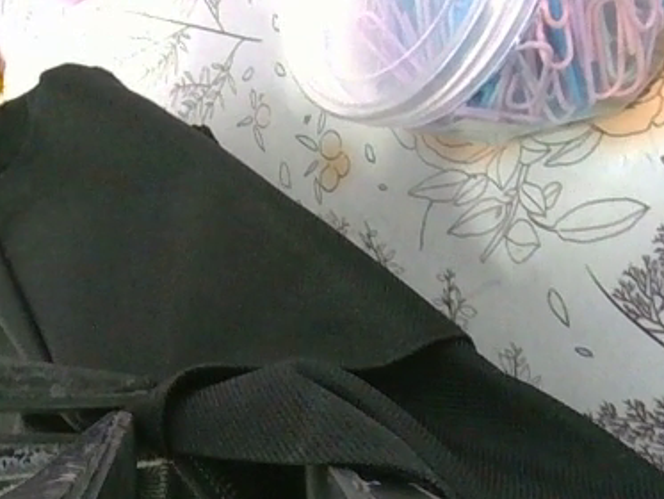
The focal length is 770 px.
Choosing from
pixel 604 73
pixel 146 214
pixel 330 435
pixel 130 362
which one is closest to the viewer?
pixel 330 435

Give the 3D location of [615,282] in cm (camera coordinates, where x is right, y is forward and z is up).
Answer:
(5.8, 16.9, -0.7)

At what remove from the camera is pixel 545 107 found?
6.20 inches

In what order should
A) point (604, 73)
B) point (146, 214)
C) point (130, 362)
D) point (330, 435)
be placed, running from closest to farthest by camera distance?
1. point (330, 435)
2. point (604, 73)
3. point (130, 362)
4. point (146, 214)

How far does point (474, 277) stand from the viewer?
0.196m

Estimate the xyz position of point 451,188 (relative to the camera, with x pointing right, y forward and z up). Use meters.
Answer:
(0.029, 0.203, 0.015)

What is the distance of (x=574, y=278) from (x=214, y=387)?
3.30 inches

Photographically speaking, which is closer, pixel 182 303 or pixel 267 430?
pixel 267 430

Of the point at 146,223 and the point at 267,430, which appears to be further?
the point at 146,223

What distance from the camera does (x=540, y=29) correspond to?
0.140 meters

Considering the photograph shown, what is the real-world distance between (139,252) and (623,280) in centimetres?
11.1

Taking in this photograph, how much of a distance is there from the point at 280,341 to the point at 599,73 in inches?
3.19

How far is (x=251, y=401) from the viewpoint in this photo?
134mm

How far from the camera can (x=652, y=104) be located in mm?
166

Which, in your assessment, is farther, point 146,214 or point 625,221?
point 146,214

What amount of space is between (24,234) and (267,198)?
0.075m

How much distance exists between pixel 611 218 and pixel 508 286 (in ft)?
0.094

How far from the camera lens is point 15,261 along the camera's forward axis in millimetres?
208

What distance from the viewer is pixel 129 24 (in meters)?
0.338

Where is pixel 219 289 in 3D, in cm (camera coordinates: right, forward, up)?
(-2.6, 17.8, -0.9)

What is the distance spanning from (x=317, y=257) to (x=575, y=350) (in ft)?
0.196

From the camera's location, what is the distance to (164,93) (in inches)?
12.31

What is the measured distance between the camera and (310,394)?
0.438 ft
